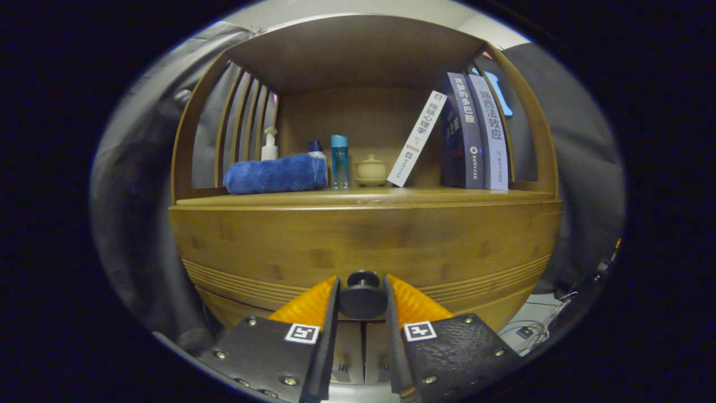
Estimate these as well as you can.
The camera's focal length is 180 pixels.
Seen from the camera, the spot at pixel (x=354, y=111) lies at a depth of 19.9 inches.
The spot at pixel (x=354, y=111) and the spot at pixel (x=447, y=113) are 11.8 inches apart.
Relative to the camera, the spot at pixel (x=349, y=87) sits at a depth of 18.9 inches.
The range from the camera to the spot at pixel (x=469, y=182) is 11.0 inches.
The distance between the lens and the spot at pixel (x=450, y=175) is 14.3 inches.
